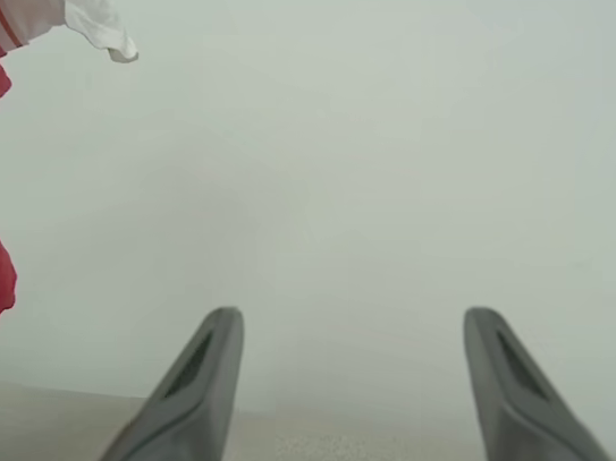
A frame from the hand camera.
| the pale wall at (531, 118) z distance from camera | 50.4 centimeters |
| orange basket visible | N |
